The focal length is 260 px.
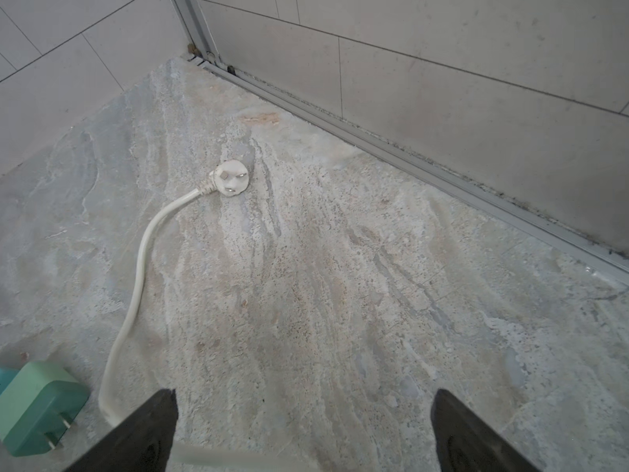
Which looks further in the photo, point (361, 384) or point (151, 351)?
point (151, 351)

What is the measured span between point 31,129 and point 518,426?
0.64 metres

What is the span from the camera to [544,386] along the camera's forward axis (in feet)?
0.51

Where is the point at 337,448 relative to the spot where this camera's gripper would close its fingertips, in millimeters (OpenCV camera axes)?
(21, 60, 59)

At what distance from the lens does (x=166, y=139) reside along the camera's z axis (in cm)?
33.3

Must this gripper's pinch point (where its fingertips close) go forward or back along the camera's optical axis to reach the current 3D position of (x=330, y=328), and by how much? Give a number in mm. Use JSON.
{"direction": "forward", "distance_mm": 95}

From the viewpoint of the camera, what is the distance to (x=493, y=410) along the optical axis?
5.94 inches

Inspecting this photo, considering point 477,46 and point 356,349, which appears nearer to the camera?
point 356,349

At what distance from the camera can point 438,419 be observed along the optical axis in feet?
0.28

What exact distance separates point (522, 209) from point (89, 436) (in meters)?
0.40

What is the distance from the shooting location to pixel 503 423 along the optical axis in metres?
0.15

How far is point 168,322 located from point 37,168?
0.34 metres

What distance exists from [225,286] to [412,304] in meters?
0.15

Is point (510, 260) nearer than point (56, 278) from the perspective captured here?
Yes

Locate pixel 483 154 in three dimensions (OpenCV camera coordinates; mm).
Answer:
(156, -69, 263)

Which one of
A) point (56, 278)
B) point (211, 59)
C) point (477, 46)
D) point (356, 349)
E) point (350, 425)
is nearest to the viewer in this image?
point (350, 425)

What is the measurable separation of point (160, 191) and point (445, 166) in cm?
31.2

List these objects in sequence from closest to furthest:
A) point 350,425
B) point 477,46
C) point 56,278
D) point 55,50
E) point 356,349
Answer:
point 350,425 < point 356,349 < point 477,46 < point 56,278 < point 55,50

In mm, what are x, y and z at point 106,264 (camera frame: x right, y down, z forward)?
(-205, 26, 245)

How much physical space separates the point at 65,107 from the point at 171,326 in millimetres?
422

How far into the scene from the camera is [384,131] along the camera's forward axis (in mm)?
331

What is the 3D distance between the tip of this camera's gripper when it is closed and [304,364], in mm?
89

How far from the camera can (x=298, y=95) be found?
409 mm

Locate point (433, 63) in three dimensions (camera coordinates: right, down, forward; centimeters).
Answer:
(10.2, -13.8, 24.7)

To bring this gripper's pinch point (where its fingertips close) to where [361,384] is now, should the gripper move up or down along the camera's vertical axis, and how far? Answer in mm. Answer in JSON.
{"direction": "down", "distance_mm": 32}

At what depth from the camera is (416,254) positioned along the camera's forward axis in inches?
8.10

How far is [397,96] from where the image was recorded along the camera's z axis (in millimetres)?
291
